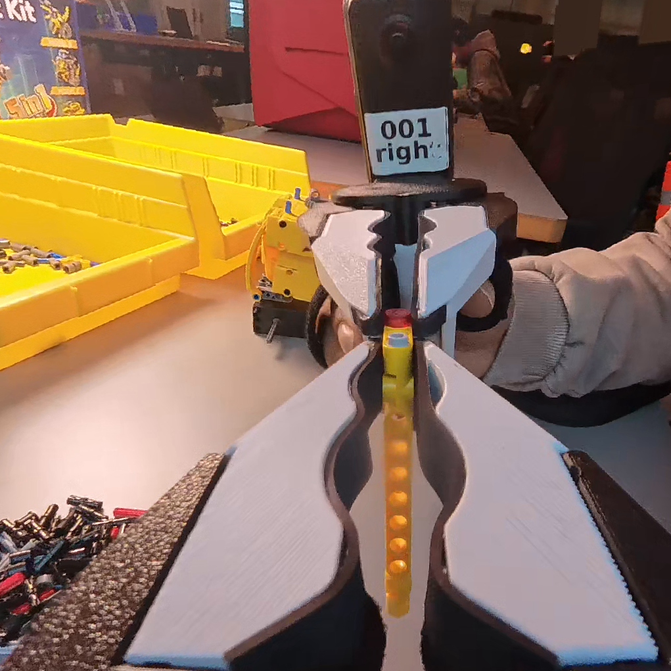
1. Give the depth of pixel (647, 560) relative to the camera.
about 0.067 metres
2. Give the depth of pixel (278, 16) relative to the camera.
about 1.047 metres
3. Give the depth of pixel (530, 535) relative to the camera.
about 0.073 metres
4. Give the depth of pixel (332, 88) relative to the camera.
about 1.060 metres
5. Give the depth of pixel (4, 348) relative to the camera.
about 0.388 metres
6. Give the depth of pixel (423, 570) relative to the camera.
about 0.247 metres
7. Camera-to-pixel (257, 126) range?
about 1.179 metres
